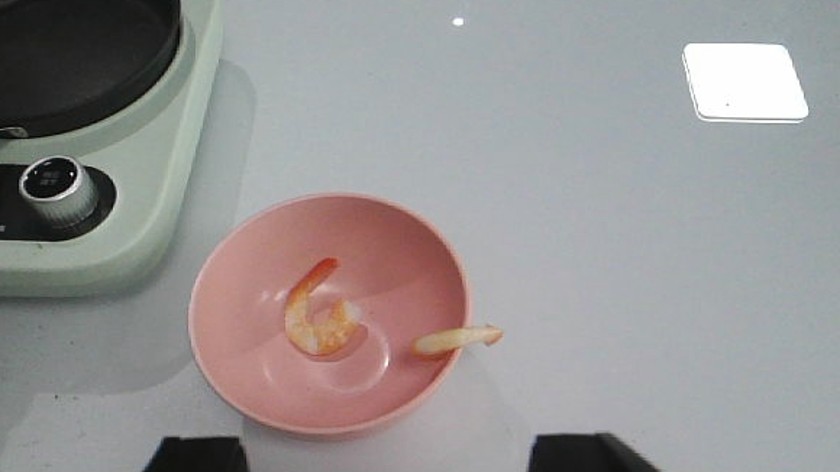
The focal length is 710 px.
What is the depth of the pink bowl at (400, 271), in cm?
36.5
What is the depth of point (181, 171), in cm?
40.1
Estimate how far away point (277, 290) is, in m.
0.393
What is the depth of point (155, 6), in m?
0.456
